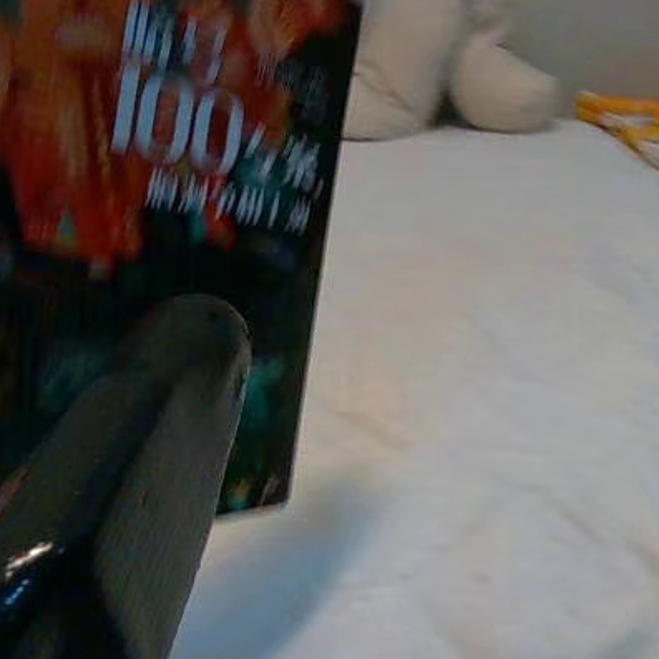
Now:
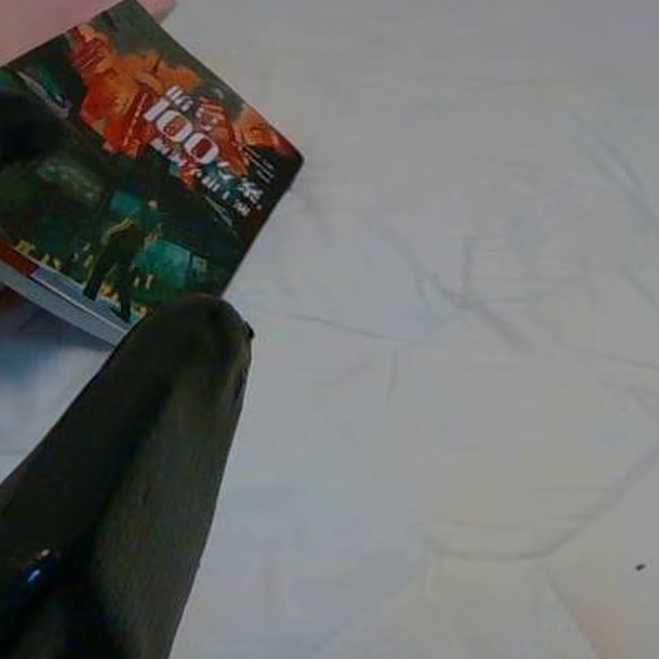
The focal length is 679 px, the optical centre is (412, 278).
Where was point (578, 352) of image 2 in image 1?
[442, 446]
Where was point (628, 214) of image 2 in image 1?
[484, 346]
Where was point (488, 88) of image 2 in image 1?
[378, 263]
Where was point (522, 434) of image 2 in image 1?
[398, 505]
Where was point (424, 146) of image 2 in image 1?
[325, 310]
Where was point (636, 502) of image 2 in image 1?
[481, 541]
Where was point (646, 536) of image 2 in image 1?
[488, 563]
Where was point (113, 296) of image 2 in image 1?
hidden
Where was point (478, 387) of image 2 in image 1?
[366, 477]
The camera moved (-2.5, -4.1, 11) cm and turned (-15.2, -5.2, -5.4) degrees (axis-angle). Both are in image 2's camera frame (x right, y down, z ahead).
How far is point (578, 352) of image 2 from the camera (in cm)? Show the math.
Same point in image 1: (442, 446)
Lens distortion: small
Corrected for the turn = (442, 446) rotated by (15.2, 5.2, 5.4) degrees = (495, 268)
Shift in y = 268 − 352 = -84 px
Pixels from centre = 268 − 278 = -10 px
Depth = (focal length × move down − pixels from centre × move ahead) / shift = (679 × (-4.1) − (-10) × 11) / (-84) = (-2783.9 − (-110)) / (-84) = -2673.9 / (-84) = 31.8 cm
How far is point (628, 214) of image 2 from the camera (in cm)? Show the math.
Same point in image 1: (484, 346)
Lens distortion: small
Corrected for the turn = (484, 346) rotated by (15.2, 5.2, 5.4) degrees = (550, 174)
Shift in x = 550 − 628 = -78 px
Pixels from centre = 550 − 412 = 138 px
Depth = (focal length × move right − pixels from centre × move ahead) / shift = (679 × (-2.5) − 138 × 11) / (-78) = (-1697.5 − 1518) / (-78) = -3215.5 / (-78) = 41.2 cm
